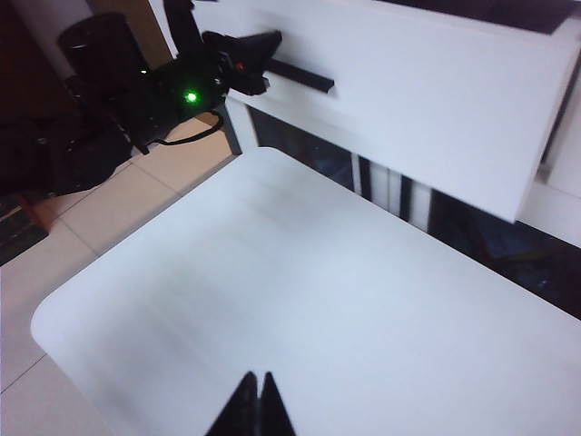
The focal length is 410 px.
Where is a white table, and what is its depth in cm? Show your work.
Location: (273, 291)
Edge pixels: (54, 292), (528, 292)
Apparent size = 528 - 54 = 474 px
Actual size ≈ 64.5 cm
Depth = focal length * actual size / apparent size = 410 * 64.5 / 474 = 55.8 cm
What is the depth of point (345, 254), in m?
0.571
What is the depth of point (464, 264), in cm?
53.1
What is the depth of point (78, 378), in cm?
51.8
